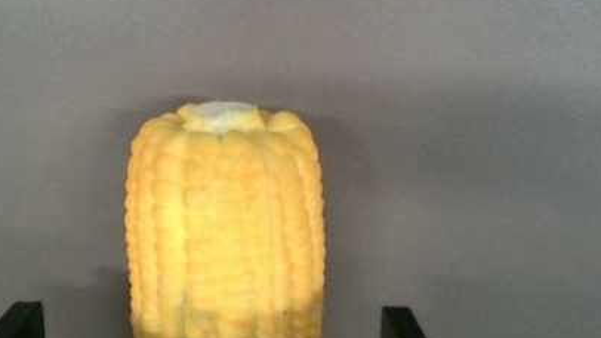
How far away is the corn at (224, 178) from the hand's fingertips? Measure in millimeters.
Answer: 60
